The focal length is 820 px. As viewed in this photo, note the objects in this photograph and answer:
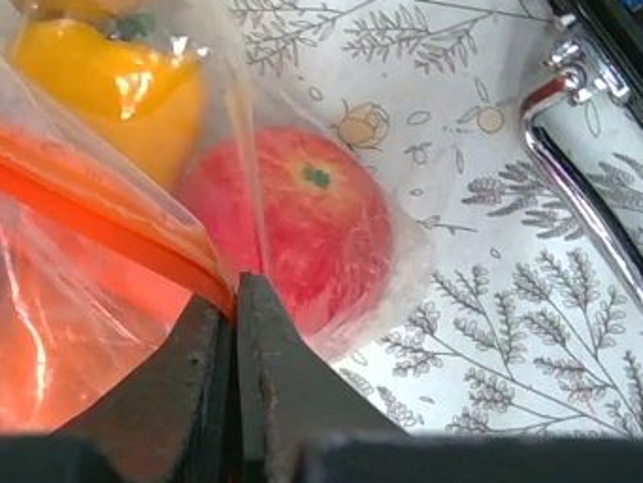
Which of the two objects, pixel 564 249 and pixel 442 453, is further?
pixel 564 249

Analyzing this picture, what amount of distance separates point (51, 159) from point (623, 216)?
0.217 meters

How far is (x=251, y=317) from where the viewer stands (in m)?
0.120

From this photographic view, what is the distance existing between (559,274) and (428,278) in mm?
46

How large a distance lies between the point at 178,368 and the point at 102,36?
0.419ft

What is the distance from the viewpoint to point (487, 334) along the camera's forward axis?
1.016 feet

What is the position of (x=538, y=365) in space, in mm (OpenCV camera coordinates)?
(78, 44, 308)

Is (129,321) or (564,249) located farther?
(564,249)

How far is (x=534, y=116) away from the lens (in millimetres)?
286

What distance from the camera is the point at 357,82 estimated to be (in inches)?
12.12

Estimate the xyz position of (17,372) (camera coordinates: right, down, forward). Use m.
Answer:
(-0.067, 0.029, 0.175)

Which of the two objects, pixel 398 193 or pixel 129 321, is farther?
pixel 398 193

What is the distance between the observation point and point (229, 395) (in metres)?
0.102

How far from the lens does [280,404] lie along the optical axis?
0.088 metres

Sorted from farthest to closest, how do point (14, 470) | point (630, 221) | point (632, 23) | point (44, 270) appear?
point (630, 221) > point (632, 23) > point (44, 270) > point (14, 470)

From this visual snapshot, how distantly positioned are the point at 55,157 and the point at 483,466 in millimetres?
130

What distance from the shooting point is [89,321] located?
0.172 metres

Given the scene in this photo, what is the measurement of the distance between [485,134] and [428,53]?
1.43 inches

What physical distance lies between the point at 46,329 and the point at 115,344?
0.62 inches

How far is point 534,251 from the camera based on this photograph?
0.304 meters

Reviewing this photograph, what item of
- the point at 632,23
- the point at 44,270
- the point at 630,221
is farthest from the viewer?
the point at 630,221

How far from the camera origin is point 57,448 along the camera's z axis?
0.034 meters

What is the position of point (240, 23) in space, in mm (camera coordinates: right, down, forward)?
(-32, -85, 312)
